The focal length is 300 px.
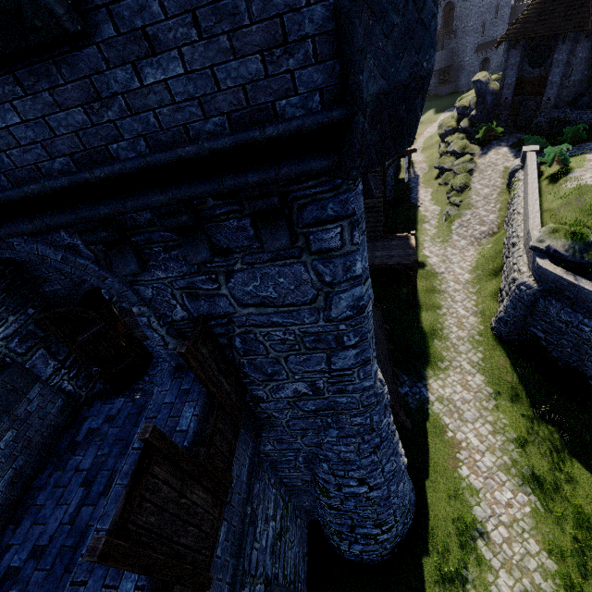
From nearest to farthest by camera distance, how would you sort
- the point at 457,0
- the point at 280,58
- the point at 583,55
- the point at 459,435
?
the point at 280,58 < the point at 459,435 < the point at 583,55 < the point at 457,0

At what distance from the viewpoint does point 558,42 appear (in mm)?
23625

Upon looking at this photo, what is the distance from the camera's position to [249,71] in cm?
215

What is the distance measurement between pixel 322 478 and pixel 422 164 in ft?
121

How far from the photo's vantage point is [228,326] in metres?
4.69

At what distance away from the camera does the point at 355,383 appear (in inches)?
218

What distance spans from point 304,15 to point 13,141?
2.63 m

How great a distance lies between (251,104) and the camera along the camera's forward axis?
2287mm

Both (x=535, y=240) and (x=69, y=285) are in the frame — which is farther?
(x=535, y=240)

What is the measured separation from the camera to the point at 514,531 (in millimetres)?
10742

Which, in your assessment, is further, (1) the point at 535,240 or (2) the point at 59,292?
(1) the point at 535,240

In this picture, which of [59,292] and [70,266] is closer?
[70,266]

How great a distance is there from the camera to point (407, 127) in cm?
267

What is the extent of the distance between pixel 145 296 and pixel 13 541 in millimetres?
4525

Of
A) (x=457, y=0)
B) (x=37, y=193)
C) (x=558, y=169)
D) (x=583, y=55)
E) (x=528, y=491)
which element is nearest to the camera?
(x=37, y=193)

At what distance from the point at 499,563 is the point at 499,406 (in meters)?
6.09

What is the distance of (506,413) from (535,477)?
262cm

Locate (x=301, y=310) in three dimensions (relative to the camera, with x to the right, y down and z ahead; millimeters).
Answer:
(75, 212, 4371)

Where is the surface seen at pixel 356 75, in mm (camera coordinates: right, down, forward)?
(419, -1526, 2047)

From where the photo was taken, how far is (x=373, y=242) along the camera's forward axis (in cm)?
2036

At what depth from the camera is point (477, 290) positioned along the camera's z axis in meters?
18.9

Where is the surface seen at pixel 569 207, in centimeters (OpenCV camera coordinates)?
(1502, -485, 1627)

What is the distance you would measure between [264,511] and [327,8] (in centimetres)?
959
